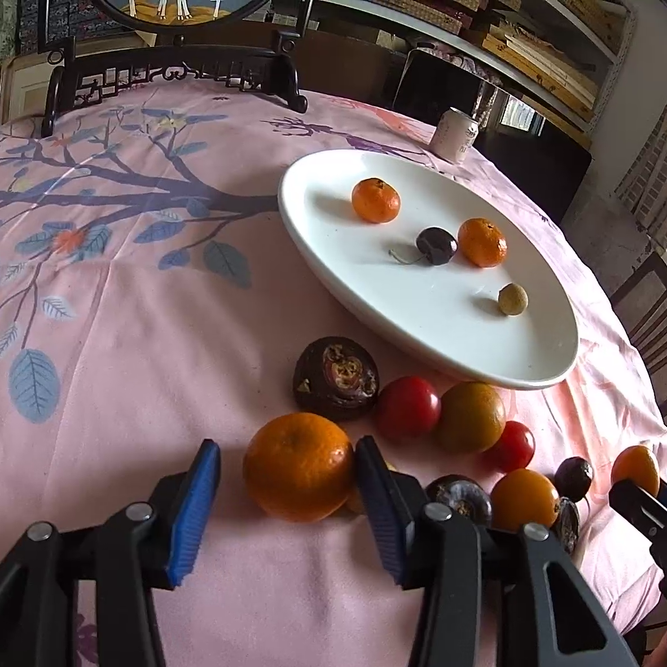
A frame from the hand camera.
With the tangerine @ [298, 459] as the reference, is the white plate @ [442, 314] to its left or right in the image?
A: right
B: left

A

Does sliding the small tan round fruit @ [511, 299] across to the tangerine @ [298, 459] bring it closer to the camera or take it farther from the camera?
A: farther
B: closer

B

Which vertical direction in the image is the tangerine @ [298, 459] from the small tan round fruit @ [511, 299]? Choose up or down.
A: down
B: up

A

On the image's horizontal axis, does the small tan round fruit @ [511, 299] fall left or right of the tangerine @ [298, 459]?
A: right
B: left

A

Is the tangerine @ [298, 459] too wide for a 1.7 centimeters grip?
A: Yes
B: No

A

